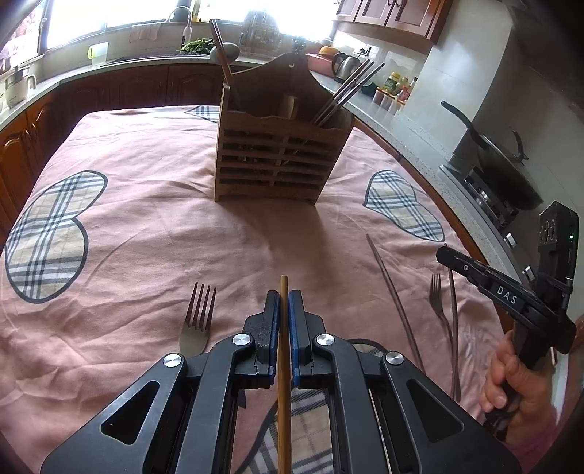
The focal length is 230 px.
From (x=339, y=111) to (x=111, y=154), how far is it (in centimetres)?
34.9

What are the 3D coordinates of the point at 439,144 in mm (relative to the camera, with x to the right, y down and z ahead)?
(630, -375, 674)

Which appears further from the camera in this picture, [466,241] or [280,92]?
[466,241]

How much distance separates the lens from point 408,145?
0.54 metres

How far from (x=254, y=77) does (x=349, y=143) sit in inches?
14.54

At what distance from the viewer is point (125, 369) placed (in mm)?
121

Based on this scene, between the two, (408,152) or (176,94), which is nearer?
(408,152)

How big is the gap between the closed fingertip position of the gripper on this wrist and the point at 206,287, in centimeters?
9.1

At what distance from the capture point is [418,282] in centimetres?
26.5

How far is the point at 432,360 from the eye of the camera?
0.638 ft

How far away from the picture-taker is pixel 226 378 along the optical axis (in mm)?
54

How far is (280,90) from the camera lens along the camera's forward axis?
227 millimetres

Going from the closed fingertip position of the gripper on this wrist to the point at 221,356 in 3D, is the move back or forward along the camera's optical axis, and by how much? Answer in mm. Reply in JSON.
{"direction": "back", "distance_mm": 68}

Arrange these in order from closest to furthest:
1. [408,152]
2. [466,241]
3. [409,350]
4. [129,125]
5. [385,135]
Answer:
1. [409,350]
2. [129,125]
3. [466,241]
4. [408,152]
5. [385,135]

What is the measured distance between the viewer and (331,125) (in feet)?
0.82

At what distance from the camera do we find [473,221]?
1.199ft

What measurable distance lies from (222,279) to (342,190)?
0.25 meters

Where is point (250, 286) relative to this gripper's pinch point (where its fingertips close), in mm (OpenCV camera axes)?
(-28, 9, 76)

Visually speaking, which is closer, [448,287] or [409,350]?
[409,350]

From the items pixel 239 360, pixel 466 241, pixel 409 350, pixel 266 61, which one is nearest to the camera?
pixel 239 360

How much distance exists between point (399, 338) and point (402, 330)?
0.49 inches

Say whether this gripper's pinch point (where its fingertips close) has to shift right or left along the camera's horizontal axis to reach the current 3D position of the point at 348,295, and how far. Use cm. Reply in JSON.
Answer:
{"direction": "right", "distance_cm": 7.1}

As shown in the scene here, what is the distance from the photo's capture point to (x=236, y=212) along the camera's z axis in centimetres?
26.2

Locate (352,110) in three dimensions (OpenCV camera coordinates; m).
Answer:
(0.259, -0.470, 0.698)

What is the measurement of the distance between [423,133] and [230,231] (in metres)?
0.93

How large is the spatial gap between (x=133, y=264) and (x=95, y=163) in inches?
8.38

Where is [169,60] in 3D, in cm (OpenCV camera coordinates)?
(-57.6, -92.1, 77.5)
